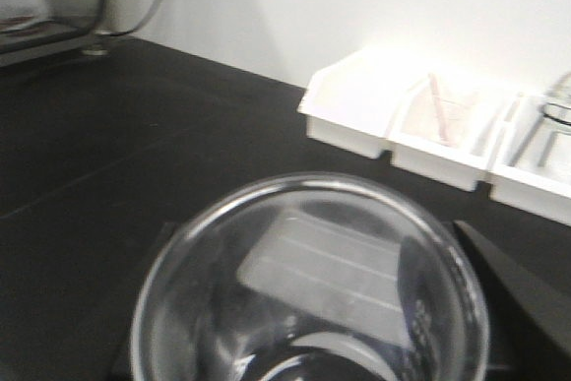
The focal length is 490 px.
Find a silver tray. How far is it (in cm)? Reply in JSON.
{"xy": [325, 268], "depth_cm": 11.2}
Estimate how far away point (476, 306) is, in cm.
9.1
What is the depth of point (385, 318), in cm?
10.6
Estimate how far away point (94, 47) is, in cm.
109.7
